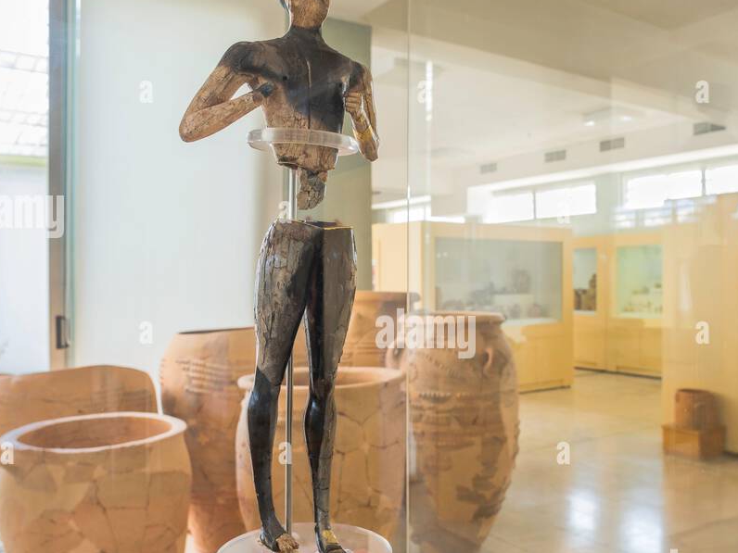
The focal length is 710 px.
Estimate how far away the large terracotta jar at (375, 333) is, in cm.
273.8
